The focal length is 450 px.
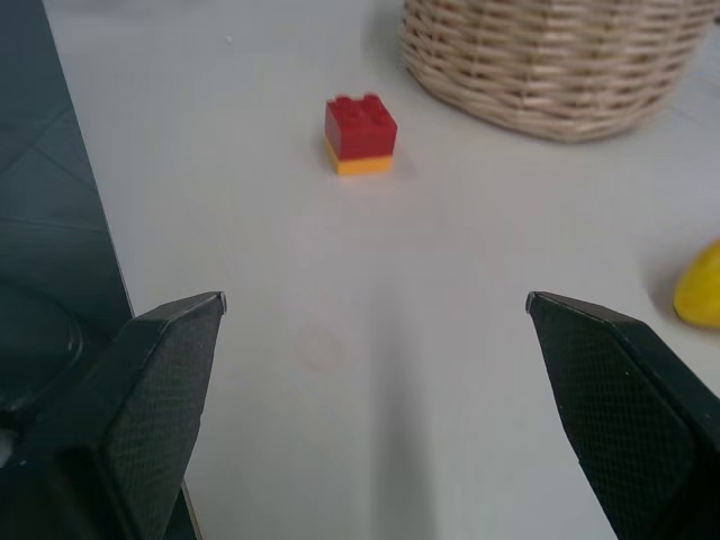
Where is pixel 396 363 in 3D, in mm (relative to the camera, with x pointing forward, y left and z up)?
(177, -17, -38)

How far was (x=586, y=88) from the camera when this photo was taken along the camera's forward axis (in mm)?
259

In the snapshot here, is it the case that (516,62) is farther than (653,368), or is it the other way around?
(516,62)

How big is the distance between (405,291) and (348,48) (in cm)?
23.3

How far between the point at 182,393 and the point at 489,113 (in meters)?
0.271

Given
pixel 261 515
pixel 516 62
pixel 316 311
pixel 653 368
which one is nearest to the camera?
pixel 653 368

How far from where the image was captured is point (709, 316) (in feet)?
0.624

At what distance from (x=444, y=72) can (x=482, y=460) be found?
0.810 ft

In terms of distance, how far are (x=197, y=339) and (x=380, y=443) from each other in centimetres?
9.4

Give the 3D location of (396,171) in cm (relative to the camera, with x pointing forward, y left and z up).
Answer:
(25.5, -2.4, 5.6)

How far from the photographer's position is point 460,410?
0.165 metres

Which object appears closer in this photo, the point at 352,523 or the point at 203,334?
the point at 203,334

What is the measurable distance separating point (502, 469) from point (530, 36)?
23.3 cm

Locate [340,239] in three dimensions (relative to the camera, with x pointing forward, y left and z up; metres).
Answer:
(0.220, 0.007, 0.015)

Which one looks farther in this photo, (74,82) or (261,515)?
(74,82)

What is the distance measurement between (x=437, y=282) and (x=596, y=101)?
0.531 ft

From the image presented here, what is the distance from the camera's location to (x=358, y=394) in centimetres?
16.8

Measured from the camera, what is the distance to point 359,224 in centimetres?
22.7

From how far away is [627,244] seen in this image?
9.04 inches

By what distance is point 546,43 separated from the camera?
0.822 feet

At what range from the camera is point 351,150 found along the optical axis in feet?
0.785

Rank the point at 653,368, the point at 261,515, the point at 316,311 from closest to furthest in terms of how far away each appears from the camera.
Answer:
the point at 653,368, the point at 261,515, the point at 316,311

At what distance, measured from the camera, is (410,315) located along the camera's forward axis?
0.193 m
